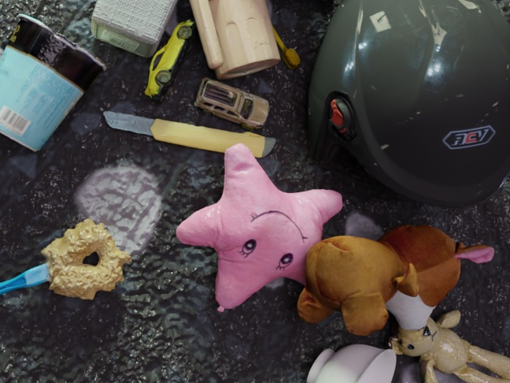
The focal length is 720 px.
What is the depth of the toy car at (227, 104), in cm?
85.7
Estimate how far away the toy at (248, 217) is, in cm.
81.0
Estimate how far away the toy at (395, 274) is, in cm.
78.9
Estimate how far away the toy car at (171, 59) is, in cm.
84.6
